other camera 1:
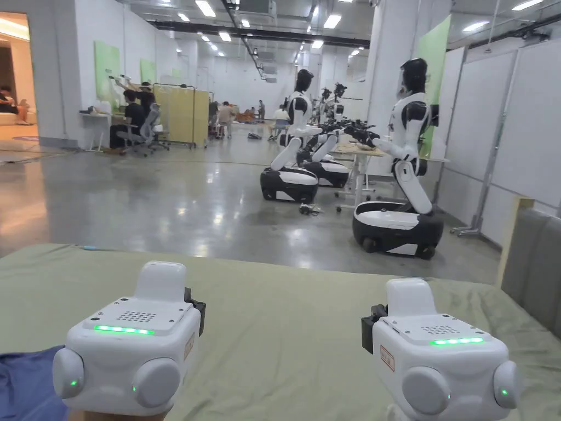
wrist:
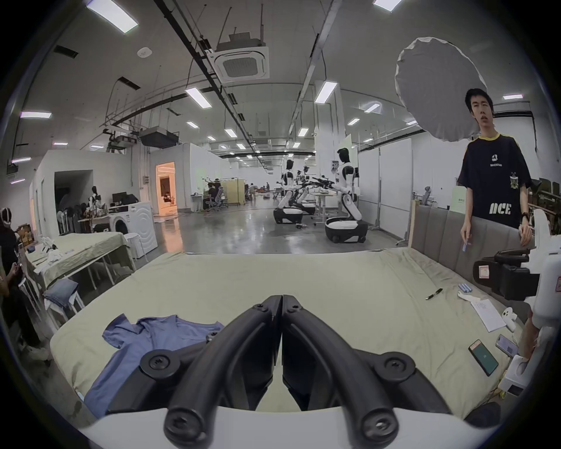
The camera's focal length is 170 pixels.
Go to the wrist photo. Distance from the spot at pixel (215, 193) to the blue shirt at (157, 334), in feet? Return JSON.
{"answer_ft": 23.8}

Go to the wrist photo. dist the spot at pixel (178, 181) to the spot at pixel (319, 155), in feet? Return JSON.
{"answer_ft": 19.9}

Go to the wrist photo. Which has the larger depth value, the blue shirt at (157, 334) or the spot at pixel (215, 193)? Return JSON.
{"answer": "spot at pixel (215, 193)"}

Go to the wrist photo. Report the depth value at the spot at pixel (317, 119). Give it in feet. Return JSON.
{"answer_ft": 18.0}

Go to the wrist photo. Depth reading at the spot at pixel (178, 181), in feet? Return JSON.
{"answer_ft": 20.8}

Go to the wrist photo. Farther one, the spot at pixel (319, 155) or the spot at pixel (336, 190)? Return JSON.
{"answer": "spot at pixel (319, 155)"}

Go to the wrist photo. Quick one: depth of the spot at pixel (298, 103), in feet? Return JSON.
{"answer_ft": 17.9}

